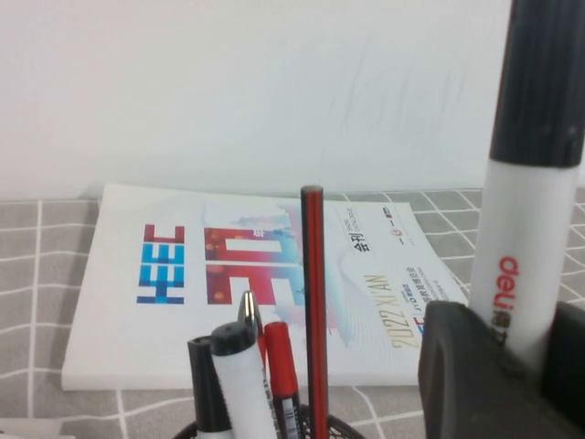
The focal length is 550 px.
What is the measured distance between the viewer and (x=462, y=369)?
3.18 inches

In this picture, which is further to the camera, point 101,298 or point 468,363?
point 101,298

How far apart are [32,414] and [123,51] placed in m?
0.280

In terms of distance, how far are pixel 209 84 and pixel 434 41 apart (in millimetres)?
211

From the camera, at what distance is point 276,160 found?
0.546 m

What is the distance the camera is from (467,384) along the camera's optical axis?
2.98 inches

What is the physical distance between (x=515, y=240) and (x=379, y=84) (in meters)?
0.454

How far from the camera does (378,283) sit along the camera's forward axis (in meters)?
0.462

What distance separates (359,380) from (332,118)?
26.4cm

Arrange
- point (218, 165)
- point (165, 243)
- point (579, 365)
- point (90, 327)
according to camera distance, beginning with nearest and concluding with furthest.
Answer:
point (579, 365) → point (90, 327) → point (165, 243) → point (218, 165)

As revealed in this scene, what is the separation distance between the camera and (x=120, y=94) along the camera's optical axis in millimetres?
468

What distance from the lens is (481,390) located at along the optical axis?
74mm

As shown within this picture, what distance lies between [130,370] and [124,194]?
213mm

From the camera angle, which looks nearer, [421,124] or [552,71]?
[552,71]

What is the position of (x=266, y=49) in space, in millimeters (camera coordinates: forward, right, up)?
(476, -18, 152)

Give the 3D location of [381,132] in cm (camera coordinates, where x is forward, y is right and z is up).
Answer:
(56.0, 9.6, 9.6)

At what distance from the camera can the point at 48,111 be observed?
46.2 cm

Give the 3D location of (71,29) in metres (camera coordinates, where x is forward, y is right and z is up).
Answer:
(0.428, -0.165, 0.151)

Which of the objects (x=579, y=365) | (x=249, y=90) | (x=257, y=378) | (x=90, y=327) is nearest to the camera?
(x=579, y=365)

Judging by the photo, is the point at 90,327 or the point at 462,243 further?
the point at 462,243

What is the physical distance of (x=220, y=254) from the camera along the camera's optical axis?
0.459 meters

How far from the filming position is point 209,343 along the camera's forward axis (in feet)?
0.650
